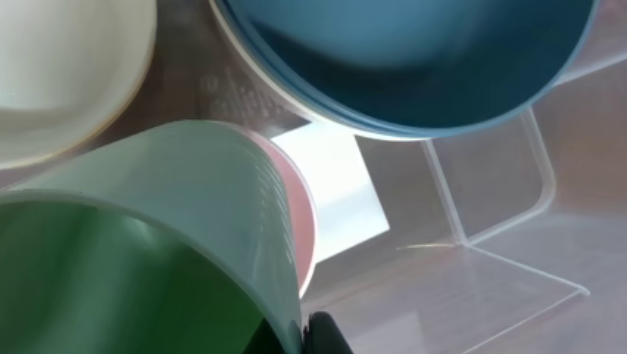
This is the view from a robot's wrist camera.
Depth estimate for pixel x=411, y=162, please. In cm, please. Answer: About 28.1 centimetres.
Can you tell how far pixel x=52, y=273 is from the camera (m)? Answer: About 0.125 metres.
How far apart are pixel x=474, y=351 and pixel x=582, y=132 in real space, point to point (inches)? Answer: About 6.2 inches.
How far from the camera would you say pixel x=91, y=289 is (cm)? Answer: About 13.7 centimetres.
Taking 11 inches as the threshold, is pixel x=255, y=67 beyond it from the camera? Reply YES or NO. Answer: NO.
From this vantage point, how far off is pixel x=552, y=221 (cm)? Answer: About 31.0 centimetres.
